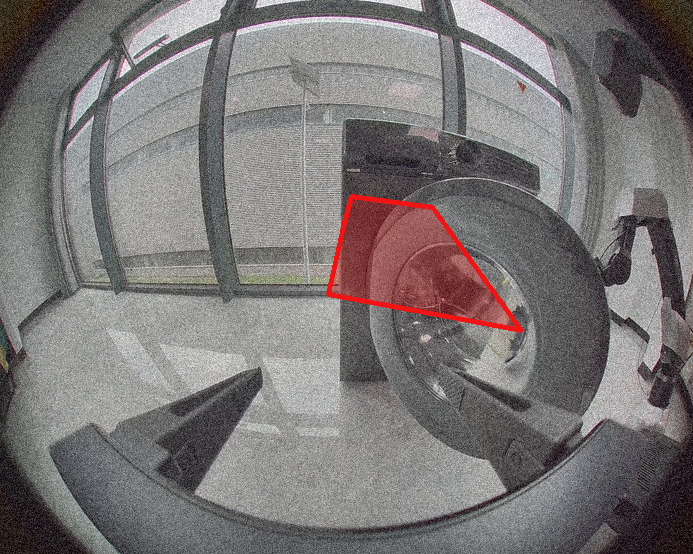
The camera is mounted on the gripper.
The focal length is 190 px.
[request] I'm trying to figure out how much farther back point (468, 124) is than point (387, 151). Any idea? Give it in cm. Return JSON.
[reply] {"result_cm": 53.6}
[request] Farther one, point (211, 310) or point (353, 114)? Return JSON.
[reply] {"result": "point (211, 310)"}
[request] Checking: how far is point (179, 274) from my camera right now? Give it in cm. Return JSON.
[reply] {"result_cm": 123.7}
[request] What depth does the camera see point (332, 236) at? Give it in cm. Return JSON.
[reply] {"result_cm": 119.6}
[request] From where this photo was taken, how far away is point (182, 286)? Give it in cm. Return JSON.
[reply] {"result_cm": 125.3}
